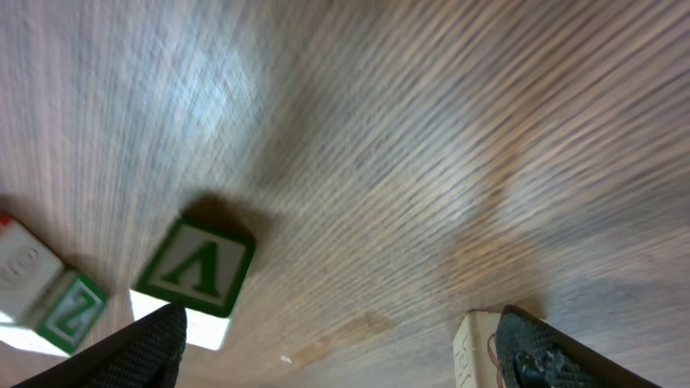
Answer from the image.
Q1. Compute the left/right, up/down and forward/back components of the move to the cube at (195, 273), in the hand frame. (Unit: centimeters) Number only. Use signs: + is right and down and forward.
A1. [-4.7, -0.1, 1.9]

